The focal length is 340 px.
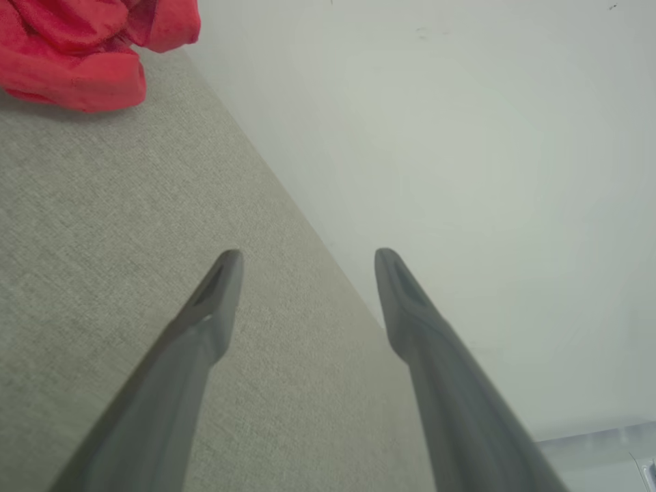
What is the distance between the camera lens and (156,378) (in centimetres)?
6.5

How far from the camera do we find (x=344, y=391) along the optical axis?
0.360 m

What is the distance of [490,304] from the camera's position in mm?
780

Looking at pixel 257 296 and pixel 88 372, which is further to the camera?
pixel 257 296

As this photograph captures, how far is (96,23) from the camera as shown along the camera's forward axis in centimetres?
17.2

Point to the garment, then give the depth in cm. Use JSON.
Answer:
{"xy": [55, 48], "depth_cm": 17.0}

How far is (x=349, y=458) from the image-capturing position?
0.322m

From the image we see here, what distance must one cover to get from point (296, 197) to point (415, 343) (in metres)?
0.590

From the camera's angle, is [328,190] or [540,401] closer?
[328,190]

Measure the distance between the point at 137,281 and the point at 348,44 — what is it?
467 mm

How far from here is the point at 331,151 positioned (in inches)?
23.34

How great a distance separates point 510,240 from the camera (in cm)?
67.7

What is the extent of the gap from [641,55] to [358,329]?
23.30 inches

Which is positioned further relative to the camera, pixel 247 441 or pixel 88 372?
pixel 247 441

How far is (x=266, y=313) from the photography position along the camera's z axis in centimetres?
28.8

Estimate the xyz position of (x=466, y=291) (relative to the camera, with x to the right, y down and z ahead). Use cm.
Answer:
(31.2, 10.2, 76.3)

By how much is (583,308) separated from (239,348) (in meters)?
0.841

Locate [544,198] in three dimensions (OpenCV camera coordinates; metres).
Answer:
(0.402, -0.089, 0.621)
